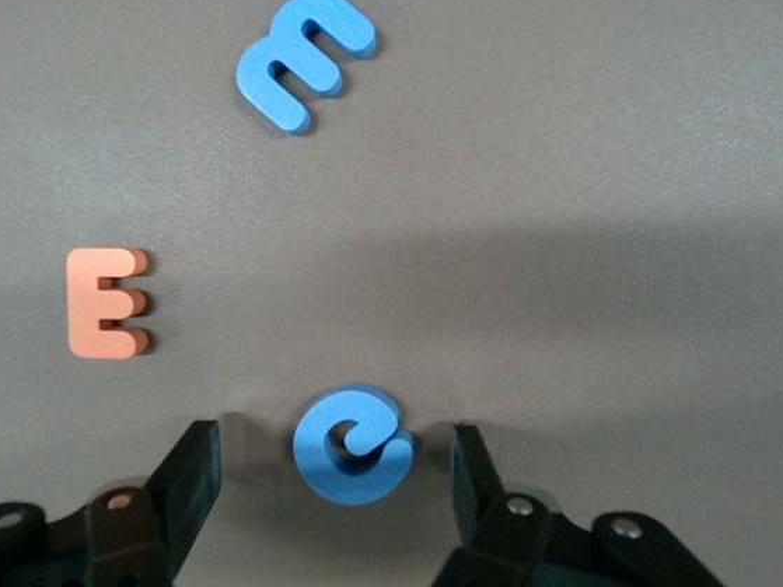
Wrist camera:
The width across the blue digit seen at (356, 481) works out to 0.031 m.
Going straight from the blue digit seen at (356, 481) to the blue letter seen at (318, 6) covers 0.128 m.
